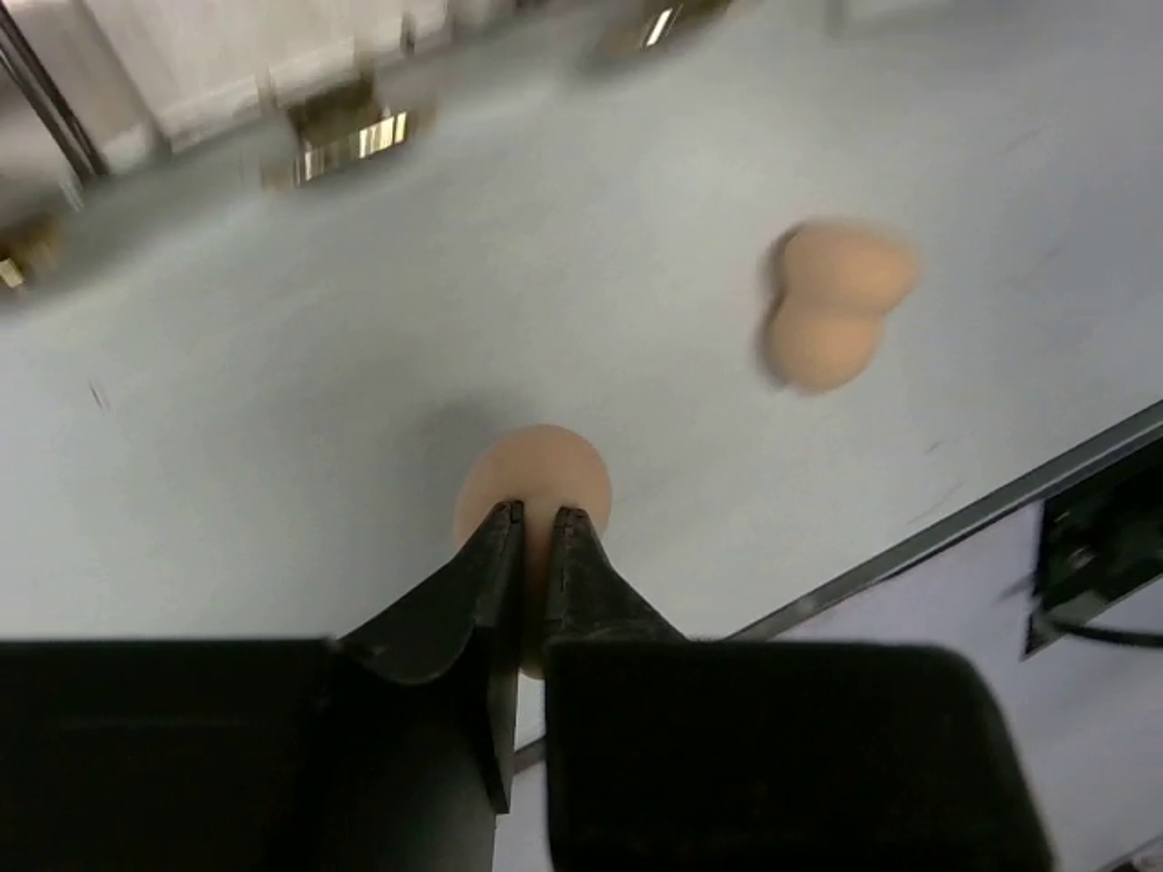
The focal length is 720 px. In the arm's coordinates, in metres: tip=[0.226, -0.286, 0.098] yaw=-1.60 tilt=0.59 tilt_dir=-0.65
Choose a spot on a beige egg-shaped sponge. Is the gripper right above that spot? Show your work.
Beige egg-shaped sponge: pixel (531, 485)
Going straight down, the gripper lands at: (456, 398)
Gap right in the image ≈ -0.001 m
Gap up in the image ≈ 0.007 m, ignoring height (the point only appears below the landing spot because of the viewpoint)
Image right, in the arm's axes = (cos(yaw), sin(yaw)) = (cos(-1.60), sin(-1.60)) = (-0.029, -1.000)
Image up, in the arm's axes = (-sin(yaw), cos(yaw)) = (1.000, -0.029)
Move = gap right · image right + gap up · image up = -0.001 · (-0.029, -1.000) + 0.007 · (1.000, -0.029) = (0.007, 0.001) m
New position = tip + move = (0.226, -0.286) + (0.007, 0.001) = (0.233, -0.285) m
Length of the move = √(0.007² + 0.001²) = 0.007 m
Lined up (within 0.02 m)? 0.007 < 0.02, so yes
